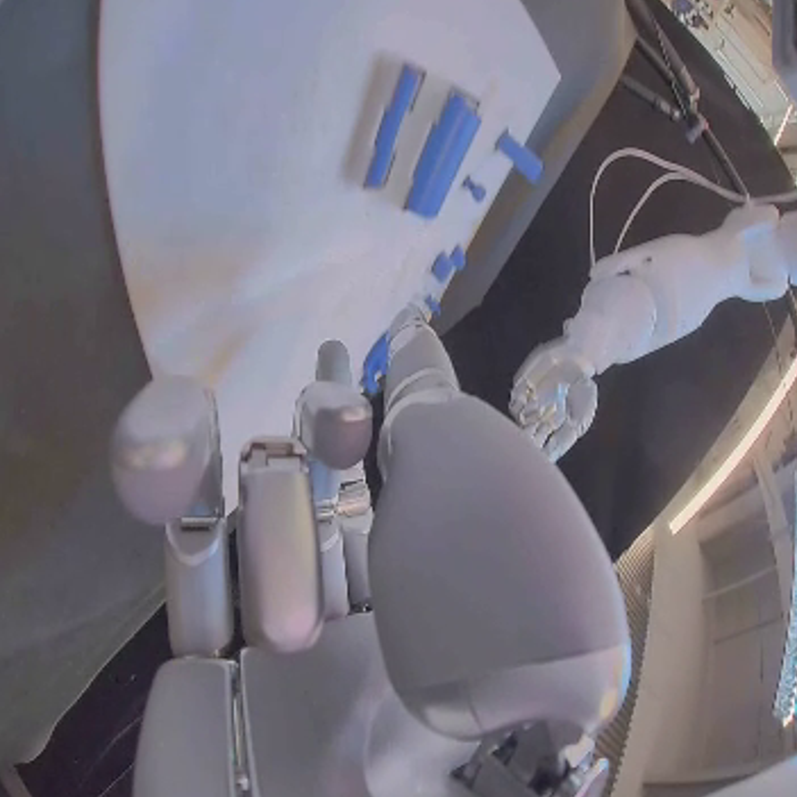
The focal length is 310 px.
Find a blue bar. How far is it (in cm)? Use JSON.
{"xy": [448, 144], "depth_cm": 13.9}
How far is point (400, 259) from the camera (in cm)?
25.2
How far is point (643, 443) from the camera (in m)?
0.817
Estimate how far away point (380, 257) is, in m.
0.224
